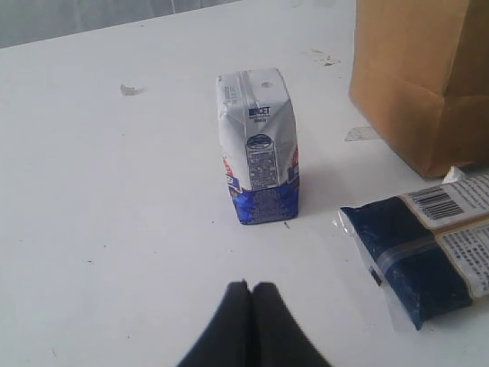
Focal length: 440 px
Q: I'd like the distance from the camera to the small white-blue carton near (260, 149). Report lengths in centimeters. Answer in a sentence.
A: From the lens, the small white-blue carton near (260, 149) is about 28.3 cm away.
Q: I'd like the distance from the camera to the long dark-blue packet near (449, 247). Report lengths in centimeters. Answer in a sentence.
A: From the lens, the long dark-blue packet near (449, 247) is about 26.5 cm away.
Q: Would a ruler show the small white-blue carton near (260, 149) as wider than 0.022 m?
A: Yes
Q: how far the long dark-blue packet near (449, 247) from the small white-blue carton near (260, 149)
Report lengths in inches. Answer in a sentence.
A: The distance from the long dark-blue packet near (449, 247) to the small white-blue carton near (260, 149) is 5.1 in.
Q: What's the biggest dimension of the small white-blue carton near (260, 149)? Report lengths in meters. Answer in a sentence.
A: From one end to the other, the small white-blue carton near (260, 149) is roughly 0.108 m.
